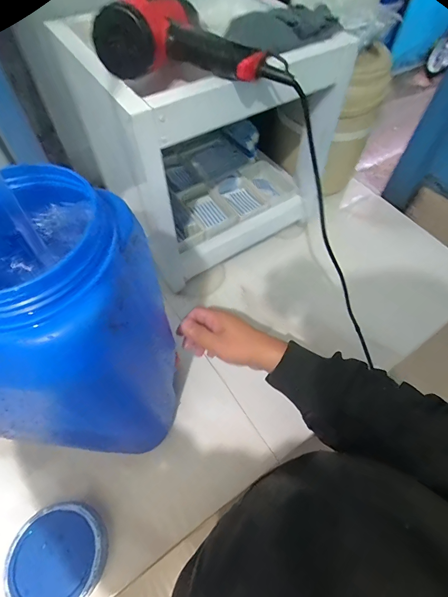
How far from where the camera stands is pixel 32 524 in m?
0.446

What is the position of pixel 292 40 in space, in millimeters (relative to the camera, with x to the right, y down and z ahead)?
(100, -377, 475)

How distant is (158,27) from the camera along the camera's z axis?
375 mm

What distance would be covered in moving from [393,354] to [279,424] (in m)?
0.274

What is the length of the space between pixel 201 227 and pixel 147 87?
242 mm

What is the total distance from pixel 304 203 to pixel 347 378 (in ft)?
1.373

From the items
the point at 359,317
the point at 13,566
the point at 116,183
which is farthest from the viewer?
the point at 359,317

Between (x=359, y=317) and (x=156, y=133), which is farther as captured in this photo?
(x=359, y=317)

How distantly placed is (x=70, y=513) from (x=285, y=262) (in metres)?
0.557

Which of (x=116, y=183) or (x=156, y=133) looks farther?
(x=116, y=183)

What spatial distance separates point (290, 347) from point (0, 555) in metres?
0.482

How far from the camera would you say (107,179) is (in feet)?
2.250

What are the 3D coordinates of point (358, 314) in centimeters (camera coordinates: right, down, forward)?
(35.9, 4.1, 87.7)

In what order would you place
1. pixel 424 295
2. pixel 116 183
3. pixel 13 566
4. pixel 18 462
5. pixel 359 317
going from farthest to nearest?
pixel 359 317 > pixel 424 295 > pixel 116 183 > pixel 18 462 > pixel 13 566

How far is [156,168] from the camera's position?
423mm

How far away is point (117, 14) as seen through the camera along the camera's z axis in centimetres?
35.0

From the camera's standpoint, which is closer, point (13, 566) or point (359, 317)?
point (13, 566)

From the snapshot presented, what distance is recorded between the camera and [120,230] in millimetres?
242

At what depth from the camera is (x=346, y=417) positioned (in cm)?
41.6

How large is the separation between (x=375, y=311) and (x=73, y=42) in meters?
0.818

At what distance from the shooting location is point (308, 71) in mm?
525

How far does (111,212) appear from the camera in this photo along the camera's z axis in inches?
9.51

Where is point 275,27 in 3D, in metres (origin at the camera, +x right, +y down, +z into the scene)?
(0.075, -0.391, 0.468)
